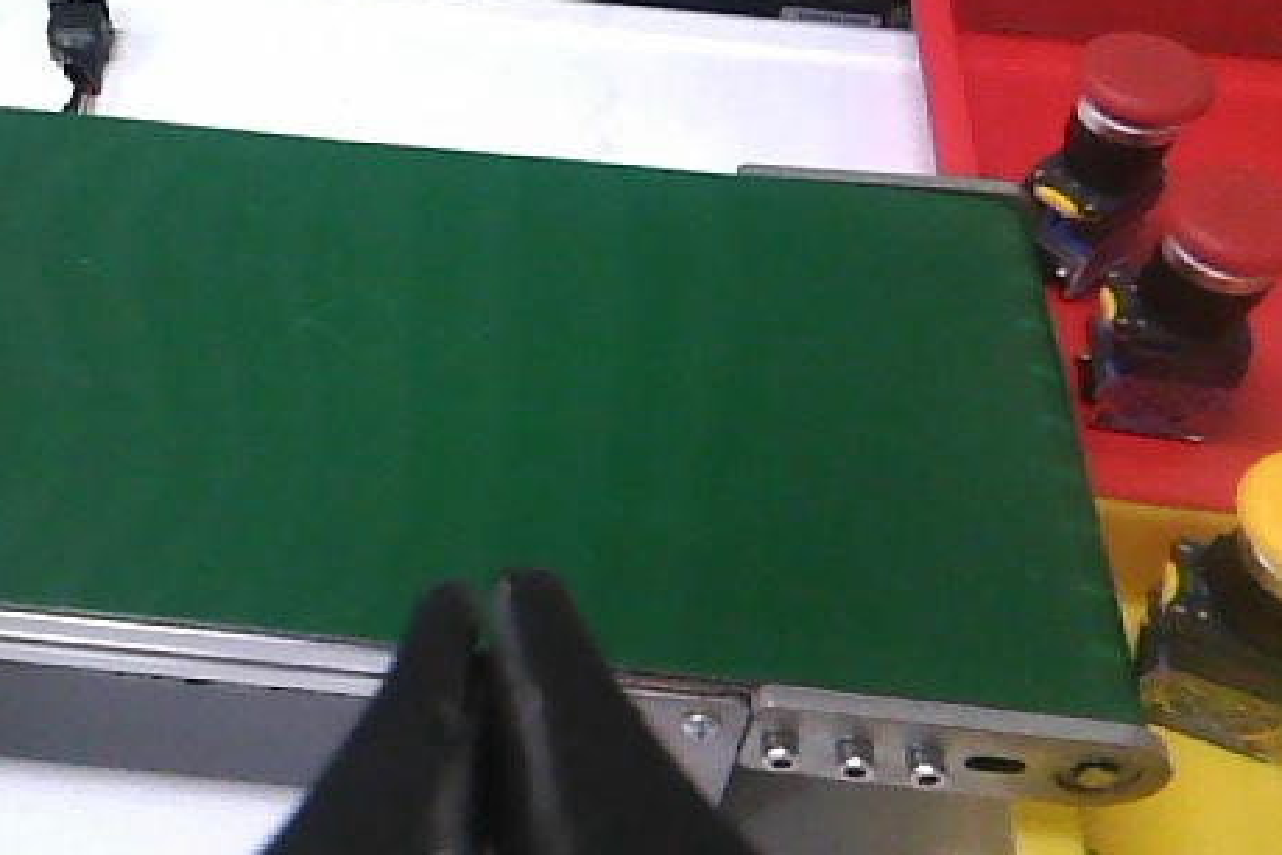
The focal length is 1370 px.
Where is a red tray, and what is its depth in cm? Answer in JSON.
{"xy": [1006, 6], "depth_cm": 51.4}
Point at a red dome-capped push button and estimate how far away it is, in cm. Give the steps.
Pixel: (1143, 79)
Opposite edges: (1082, 79), (1210, 79)
Apparent span = 1210 - 1082 = 128 px
Physical span: about 3.5 cm
Depth = focal length * physical span / apparent span = 1370 * 3.5 / 128 = 37.5 cm
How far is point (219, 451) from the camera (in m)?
0.30
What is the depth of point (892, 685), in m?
0.27
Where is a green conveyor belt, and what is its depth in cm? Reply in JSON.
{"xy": [93, 364], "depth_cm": 32.0}
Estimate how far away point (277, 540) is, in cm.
29.0
